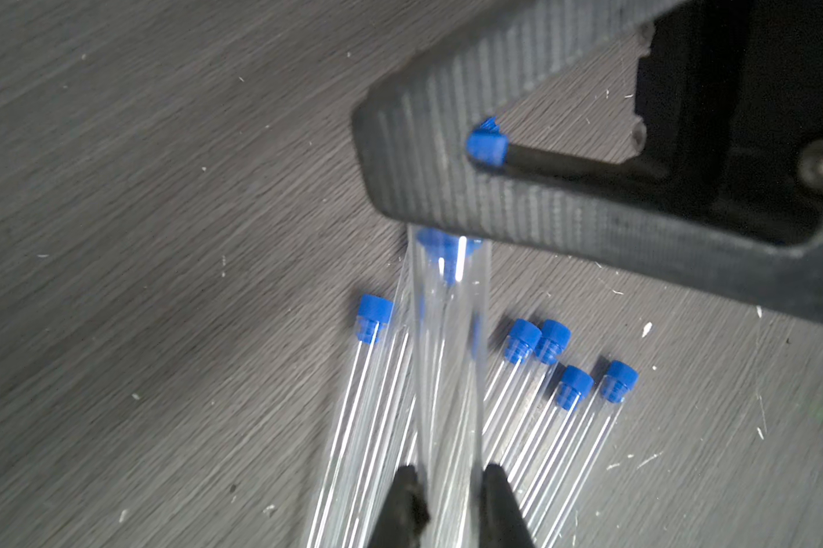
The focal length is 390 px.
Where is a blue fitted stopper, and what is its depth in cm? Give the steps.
Position in the image: (376, 309)
Endpoints: (367, 343), (378, 297)
Size in pixels = sqrt((378 - 367)**2 + (343 - 297)**2) = 47 px
True size ~ 2.2 cm
Distance from the camera = focal length * true size / size in pixels = 390 * 2.2 / 47 = 18.3 cm
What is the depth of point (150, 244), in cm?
16.5
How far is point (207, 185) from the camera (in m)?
0.175
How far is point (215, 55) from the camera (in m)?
0.181
